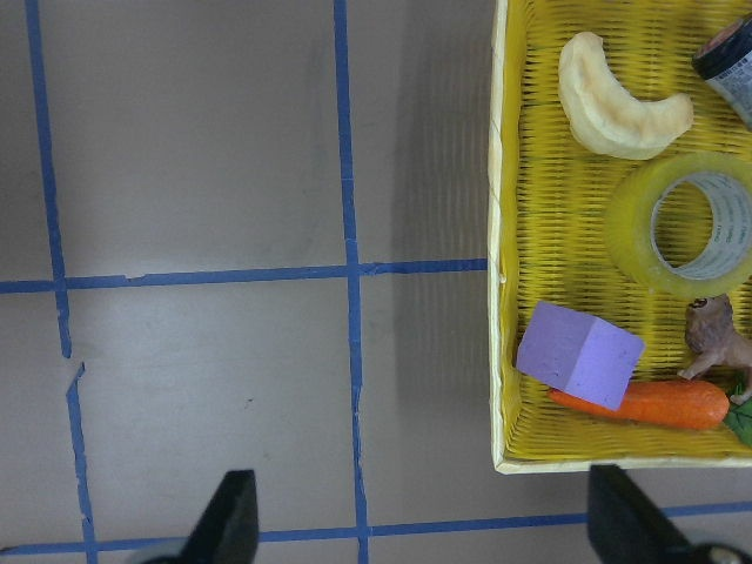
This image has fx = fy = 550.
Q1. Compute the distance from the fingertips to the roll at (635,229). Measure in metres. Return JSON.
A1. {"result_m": 0.324}

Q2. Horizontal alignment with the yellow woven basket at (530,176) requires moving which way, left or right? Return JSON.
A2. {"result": "right"}

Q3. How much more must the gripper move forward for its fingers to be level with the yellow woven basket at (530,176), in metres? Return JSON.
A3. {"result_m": 0.303}

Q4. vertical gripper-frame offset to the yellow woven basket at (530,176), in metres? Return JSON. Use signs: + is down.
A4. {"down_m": -0.115}

